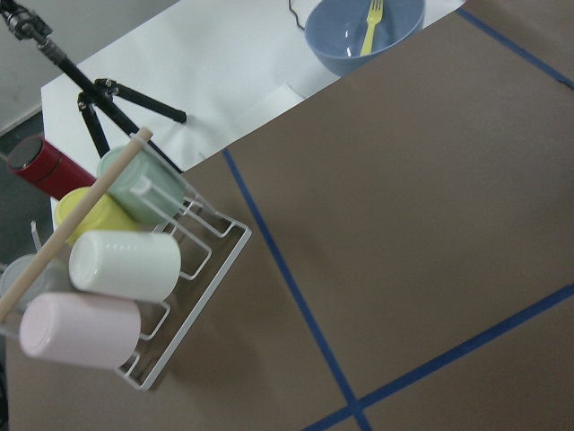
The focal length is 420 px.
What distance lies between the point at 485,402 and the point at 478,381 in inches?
0.70

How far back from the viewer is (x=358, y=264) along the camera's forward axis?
424 mm

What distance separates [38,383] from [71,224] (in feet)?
0.879

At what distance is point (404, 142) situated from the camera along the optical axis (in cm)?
45.0

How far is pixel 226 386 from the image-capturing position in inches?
16.66

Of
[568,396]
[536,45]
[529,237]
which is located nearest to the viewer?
[568,396]

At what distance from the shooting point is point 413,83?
18.47 inches

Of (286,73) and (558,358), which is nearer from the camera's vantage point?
(558,358)

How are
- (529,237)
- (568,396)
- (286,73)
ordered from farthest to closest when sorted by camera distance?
(286,73) → (529,237) → (568,396)

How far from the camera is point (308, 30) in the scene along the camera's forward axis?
0.584 metres

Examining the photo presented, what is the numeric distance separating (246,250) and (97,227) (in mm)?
156

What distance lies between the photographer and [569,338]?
35.5cm

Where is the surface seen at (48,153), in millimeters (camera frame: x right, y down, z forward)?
(-277, -74, 484)

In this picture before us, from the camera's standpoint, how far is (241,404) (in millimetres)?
413

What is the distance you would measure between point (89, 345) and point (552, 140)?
46.5 centimetres

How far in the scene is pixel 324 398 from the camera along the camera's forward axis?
1.295 feet

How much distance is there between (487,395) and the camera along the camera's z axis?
1.180 feet

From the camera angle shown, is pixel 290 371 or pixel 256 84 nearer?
pixel 290 371

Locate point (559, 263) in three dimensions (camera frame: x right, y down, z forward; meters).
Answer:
(0.245, 0.041, 0.375)

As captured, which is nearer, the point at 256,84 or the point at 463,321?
the point at 463,321

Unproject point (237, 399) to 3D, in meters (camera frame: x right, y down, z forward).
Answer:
(-0.050, 0.181, 0.416)

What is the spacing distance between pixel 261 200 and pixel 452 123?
222mm

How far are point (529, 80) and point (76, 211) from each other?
1.489 feet
